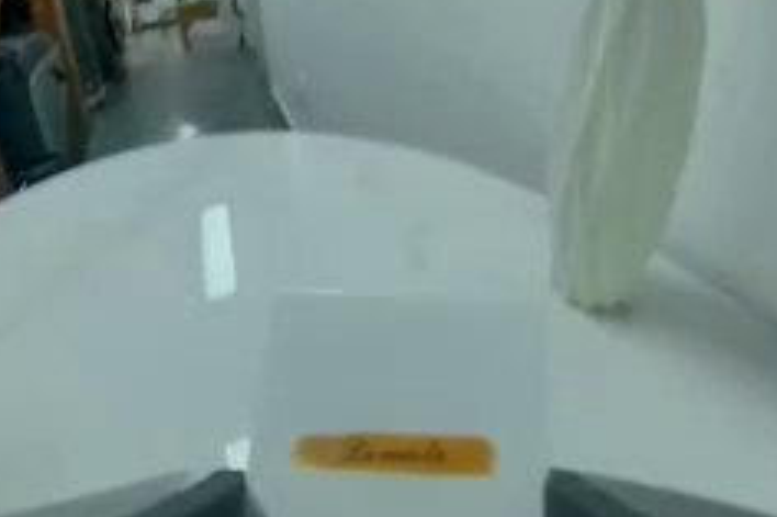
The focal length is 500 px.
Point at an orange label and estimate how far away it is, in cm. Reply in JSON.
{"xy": [396, 449], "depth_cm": 9.8}
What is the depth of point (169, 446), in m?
0.213
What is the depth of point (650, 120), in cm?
21.2
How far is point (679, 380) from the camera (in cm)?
22.9
